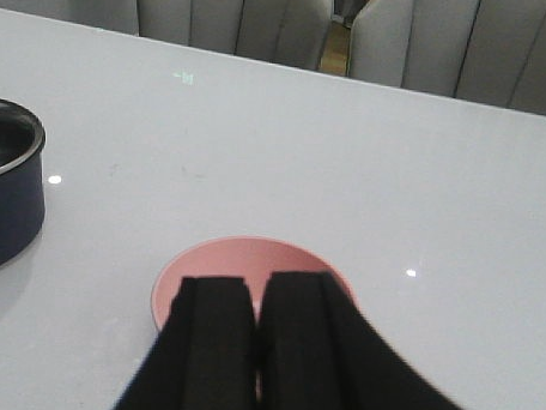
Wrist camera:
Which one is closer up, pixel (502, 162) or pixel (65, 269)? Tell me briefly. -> Pixel (65, 269) is nearer the lens.
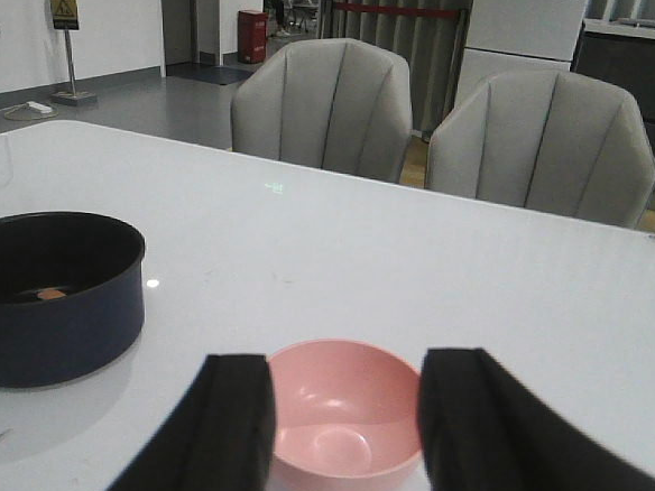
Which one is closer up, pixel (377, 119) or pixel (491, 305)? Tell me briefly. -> Pixel (491, 305) is nearer the lens.
